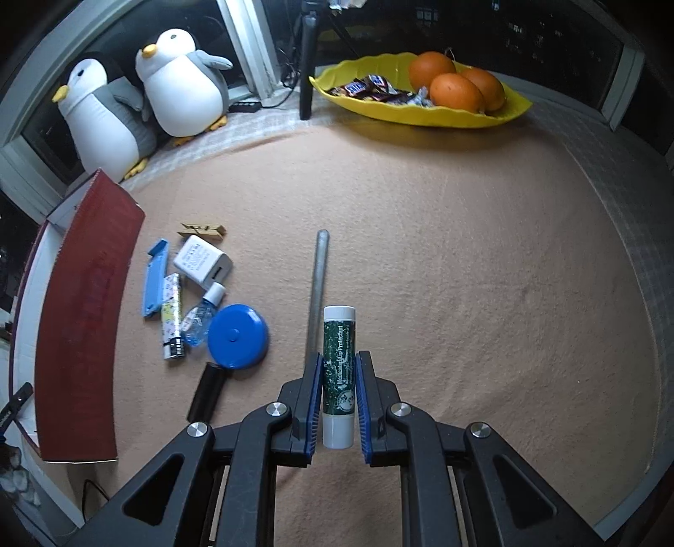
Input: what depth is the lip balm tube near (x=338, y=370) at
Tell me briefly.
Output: Estimated at 10.7 cm.
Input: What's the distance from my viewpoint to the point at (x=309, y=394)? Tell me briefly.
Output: Maybe 8.5 cm.
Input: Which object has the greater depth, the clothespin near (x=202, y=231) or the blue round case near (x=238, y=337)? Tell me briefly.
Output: The clothespin sits farther back.
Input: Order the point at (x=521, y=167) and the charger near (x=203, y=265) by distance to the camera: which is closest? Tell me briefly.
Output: The charger near (x=203, y=265) is closer.
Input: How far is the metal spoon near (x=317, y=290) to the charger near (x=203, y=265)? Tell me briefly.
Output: The distance is about 9.9 cm.
